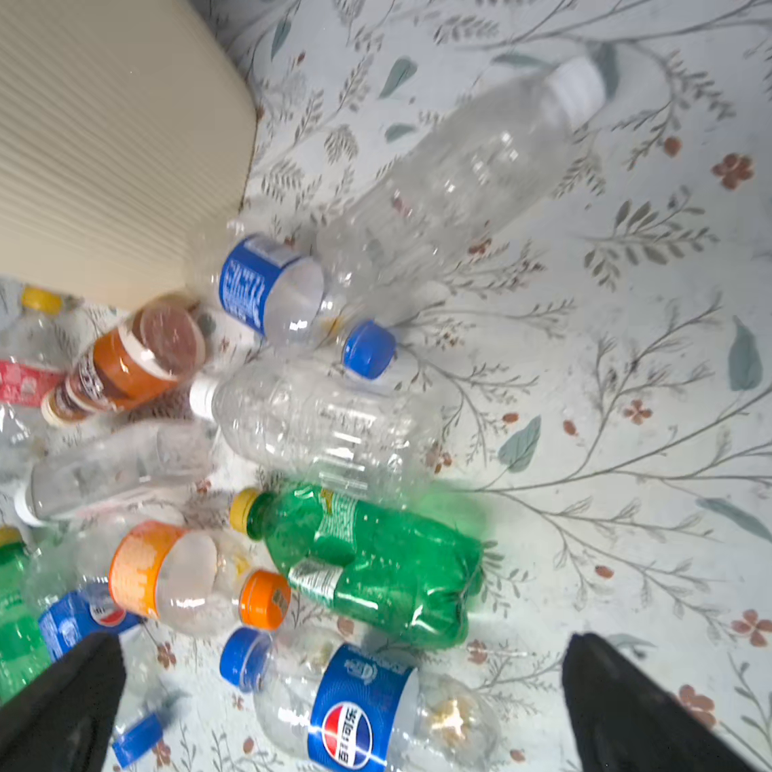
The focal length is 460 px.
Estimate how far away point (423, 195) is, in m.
0.236
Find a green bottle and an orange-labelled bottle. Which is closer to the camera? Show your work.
Green bottle: at (383, 564), depth ≈ 24.3 cm
Orange-labelled bottle: at (147, 354), depth ≈ 30.6 cm
Compare the depths: 24.3 < 30.6
Closer: green bottle
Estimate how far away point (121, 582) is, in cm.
29.4
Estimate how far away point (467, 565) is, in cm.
23.5
